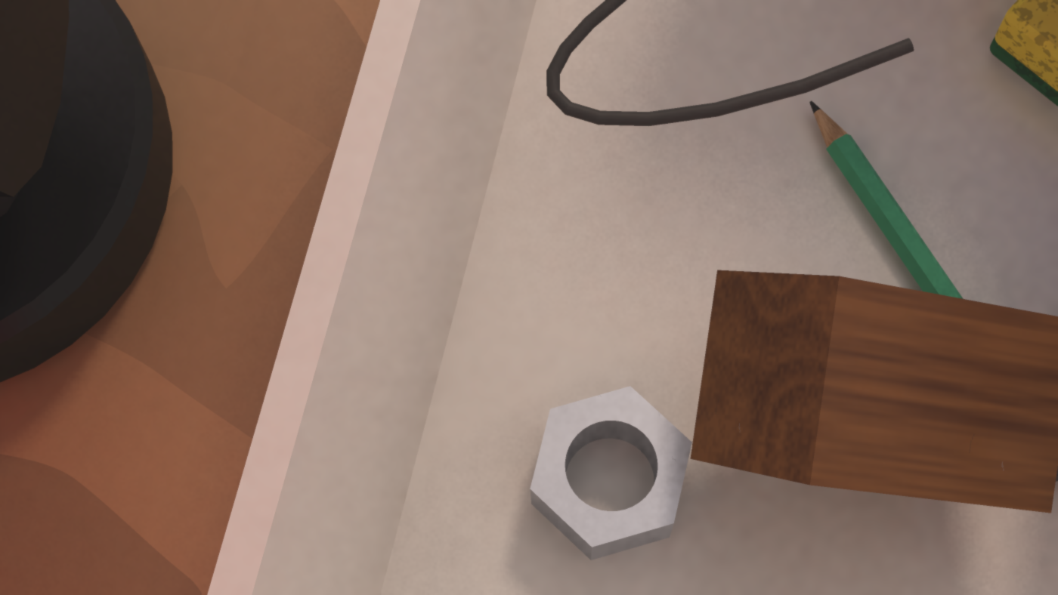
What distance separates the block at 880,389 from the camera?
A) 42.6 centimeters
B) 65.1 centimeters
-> A) 42.6 centimeters
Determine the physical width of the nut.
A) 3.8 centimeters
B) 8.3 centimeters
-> A) 3.8 centimeters
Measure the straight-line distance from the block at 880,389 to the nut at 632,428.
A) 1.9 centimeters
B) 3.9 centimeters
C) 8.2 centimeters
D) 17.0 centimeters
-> C) 8.2 centimeters
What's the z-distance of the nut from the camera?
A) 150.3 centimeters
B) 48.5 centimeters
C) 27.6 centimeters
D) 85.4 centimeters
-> B) 48.5 centimeters
